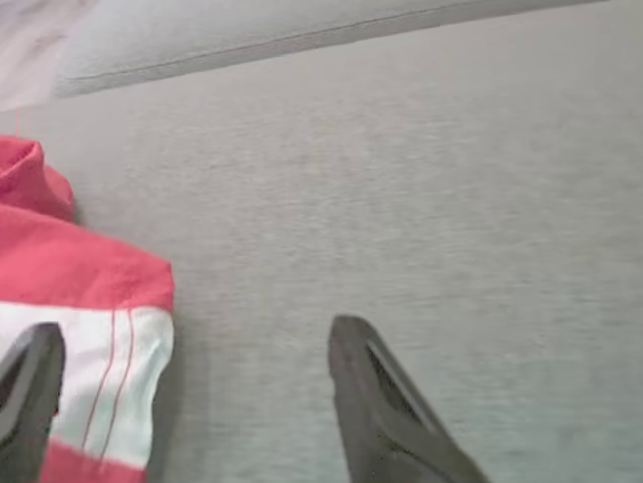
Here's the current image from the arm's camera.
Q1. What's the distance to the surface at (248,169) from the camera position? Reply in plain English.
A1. It's about 27 centimeters away.

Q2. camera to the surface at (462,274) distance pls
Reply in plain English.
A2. It's 21 centimeters away.

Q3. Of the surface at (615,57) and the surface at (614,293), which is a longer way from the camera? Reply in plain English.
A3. I'd go with the surface at (615,57).

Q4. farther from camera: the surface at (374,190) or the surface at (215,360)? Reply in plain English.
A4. That's the surface at (374,190).

